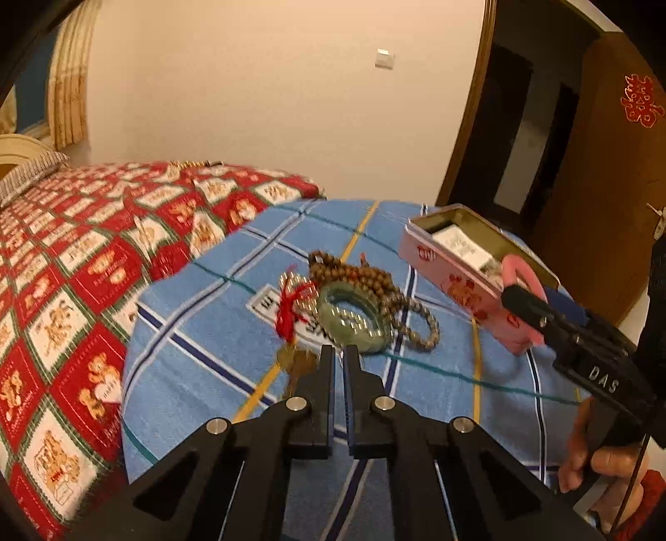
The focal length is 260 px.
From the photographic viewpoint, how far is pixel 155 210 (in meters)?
0.30

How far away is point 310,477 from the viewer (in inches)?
4.55

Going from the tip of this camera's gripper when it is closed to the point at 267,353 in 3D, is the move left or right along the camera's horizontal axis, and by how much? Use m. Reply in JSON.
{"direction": "left", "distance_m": 0.049}

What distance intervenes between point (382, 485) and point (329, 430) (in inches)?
3.53

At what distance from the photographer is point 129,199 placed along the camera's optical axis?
0.31 metres

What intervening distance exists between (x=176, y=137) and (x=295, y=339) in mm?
1833

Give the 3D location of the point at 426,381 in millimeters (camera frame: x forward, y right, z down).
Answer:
(182, 71, 74)

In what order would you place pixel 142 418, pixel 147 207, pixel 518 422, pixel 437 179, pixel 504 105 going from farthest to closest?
pixel 504 105, pixel 437 179, pixel 147 207, pixel 518 422, pixel 142 418

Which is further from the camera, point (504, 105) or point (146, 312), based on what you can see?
point (504, 105)

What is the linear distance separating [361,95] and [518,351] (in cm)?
130.1

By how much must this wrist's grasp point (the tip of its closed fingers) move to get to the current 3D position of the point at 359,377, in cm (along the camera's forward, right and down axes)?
(-3.4, 0.9, 0.0)

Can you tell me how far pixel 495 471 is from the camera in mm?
47

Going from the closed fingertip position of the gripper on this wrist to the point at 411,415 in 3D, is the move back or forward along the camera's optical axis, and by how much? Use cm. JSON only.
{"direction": "back", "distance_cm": 5.7}

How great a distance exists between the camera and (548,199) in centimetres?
120.8

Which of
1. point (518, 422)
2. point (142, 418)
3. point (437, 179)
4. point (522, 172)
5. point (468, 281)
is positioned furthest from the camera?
point (522, 172)

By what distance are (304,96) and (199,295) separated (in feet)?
4.35

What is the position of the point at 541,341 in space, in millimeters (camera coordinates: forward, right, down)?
(137, 147, 39)

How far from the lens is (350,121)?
3.652 ft

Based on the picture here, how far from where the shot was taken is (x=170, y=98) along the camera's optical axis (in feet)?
3.50

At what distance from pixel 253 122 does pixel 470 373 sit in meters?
1.53

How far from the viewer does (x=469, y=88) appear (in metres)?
0.85

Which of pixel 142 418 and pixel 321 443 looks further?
pixel 142 418

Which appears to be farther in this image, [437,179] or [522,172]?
[522,172]

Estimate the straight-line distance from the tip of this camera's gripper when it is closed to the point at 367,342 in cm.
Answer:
6.1

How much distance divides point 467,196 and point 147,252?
3.13 meters

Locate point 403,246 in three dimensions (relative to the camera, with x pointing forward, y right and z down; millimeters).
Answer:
(296, 81, -49)

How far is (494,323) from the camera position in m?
0.23
